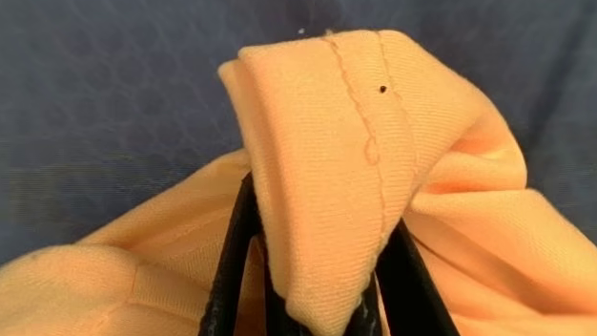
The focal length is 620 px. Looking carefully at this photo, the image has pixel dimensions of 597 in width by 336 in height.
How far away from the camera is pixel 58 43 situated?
142 millimetres

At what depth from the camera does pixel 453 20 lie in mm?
150

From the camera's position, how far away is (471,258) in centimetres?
15.0

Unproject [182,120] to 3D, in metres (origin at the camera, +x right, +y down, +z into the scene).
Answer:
(-0.028, -0.011, 0.149)

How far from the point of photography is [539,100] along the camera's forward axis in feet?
0.514

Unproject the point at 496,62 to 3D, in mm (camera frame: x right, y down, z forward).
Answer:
(47, -25, 154)

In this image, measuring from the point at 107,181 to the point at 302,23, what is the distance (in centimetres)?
6.1

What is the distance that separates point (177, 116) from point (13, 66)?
0.132 ft

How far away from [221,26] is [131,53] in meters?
0.022

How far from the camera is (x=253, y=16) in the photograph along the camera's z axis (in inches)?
5.79

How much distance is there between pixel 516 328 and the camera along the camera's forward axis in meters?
0.155

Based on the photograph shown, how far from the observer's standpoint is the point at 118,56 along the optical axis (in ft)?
0.475

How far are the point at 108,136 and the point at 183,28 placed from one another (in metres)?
0.032

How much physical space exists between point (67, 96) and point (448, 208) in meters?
0.094

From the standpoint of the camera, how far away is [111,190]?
0.493ft

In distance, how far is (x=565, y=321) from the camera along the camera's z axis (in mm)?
157

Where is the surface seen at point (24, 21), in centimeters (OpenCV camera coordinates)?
(-6.4, -3.4, 14.1)
